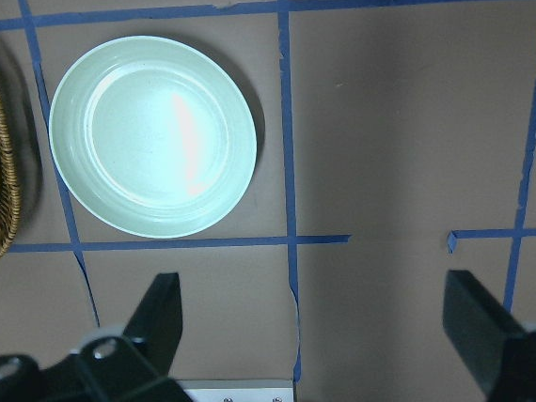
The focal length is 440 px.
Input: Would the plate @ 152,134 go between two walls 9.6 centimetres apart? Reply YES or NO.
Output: NO.
